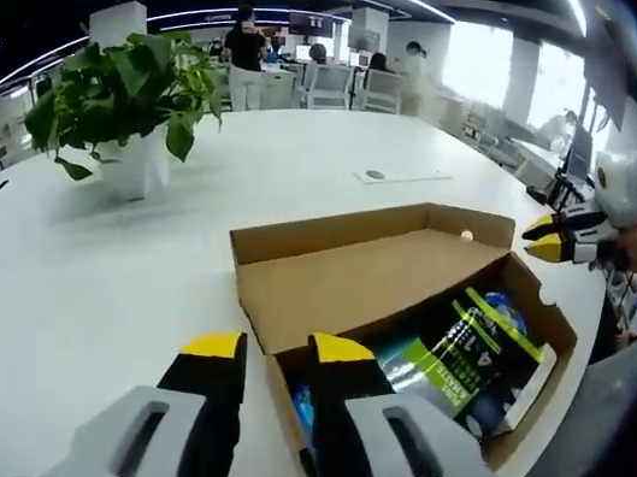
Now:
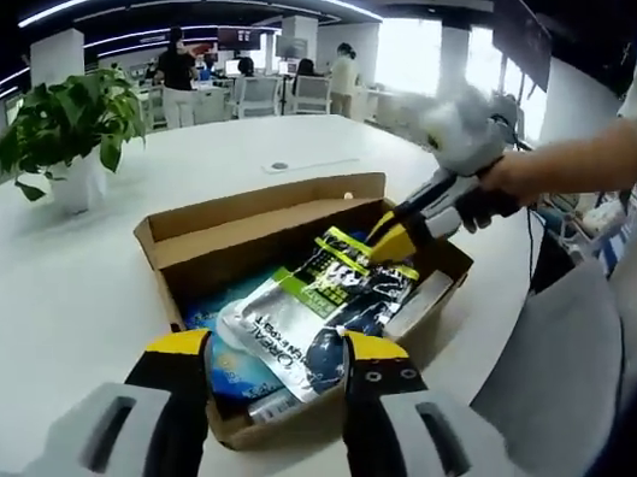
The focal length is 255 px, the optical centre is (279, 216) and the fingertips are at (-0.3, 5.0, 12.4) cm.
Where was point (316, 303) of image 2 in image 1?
[451, 389]
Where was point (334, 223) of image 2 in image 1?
[469, 283]
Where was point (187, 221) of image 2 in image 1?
[280, 242]
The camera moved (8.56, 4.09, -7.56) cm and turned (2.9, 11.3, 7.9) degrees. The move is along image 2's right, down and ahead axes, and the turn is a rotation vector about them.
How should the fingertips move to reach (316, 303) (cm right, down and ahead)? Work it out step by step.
Match in image 1: (451, 389)
Lens distortion: too large to triangulate
Depth by eye ≈ 21.8 cm
Right of the camera ≈ 3.3 cm
Down from the camera ≈ 7.9 cm
From the fingertips = (right, down, depth) - fingertips = (3.3, 7.9, 21.8) - (-0.3, 5.0, 12.4) = (3.6, 2.9, 9.4) cm
Would closing now pinch that exact spot? no
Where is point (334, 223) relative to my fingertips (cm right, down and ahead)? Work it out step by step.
Match in image 1: (469, 283)
Lens distortion: too large to triangulate
Depth by eye ≈ 29.3 cm
Right of the camera = (x - centre x) * depth / focal length = (334 - 279) * 29.3 / 255 = 6.3 cm
Down from the camera = (y - centre y) * depth / focal length = (223 - 216) * 29.3 / 255 = 0.8 cm
From the fingertips = (right, down, depth) - fingertips = (6.3, 0.8, 29.3) - (-0.3, 5.0, 12.4) = (6.6, -4.2, 16.9) cm
Would closing now pinch that exact spot? no
